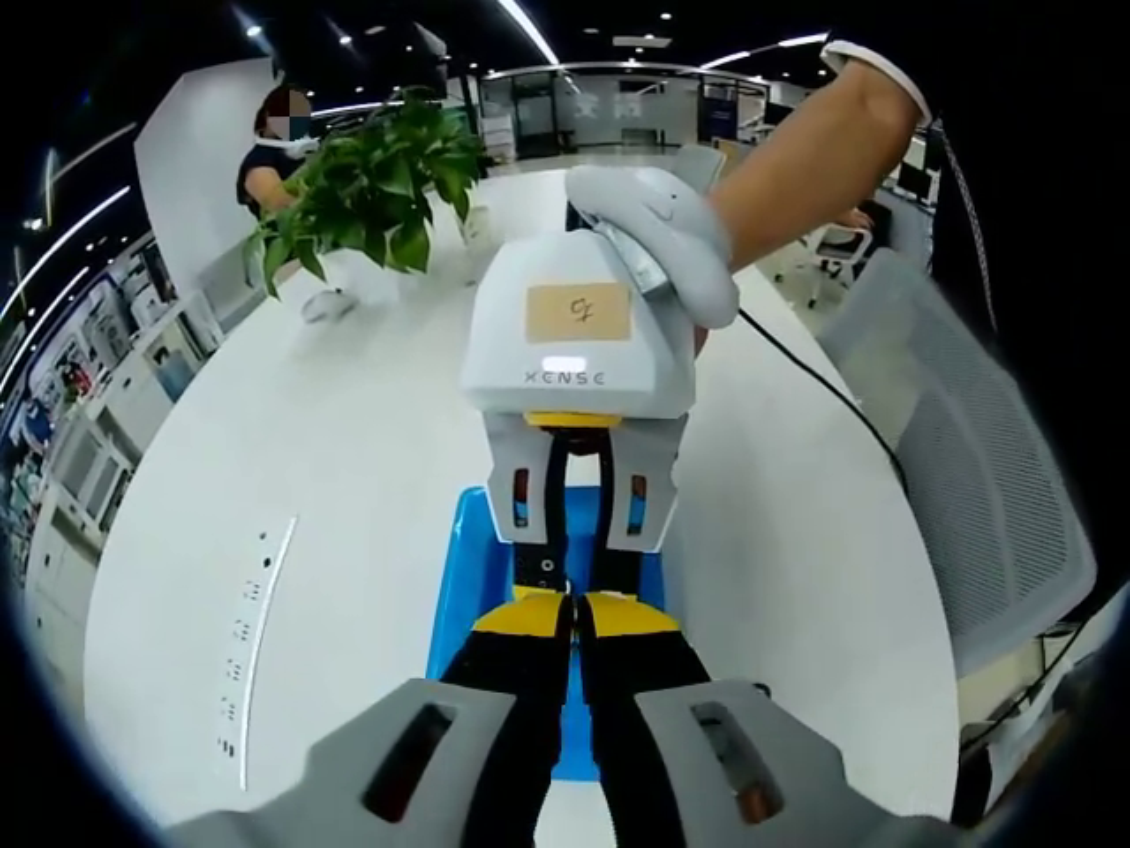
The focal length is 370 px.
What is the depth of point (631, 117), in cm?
456.4
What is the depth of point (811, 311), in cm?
177.7
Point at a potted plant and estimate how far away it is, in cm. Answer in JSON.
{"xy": [366, 181], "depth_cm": 32.9}
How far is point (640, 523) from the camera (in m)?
0.157
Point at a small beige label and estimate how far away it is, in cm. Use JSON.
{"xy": [587, 310], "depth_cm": 8.8}
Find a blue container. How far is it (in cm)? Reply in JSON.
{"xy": [477, 587], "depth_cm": 22.0}
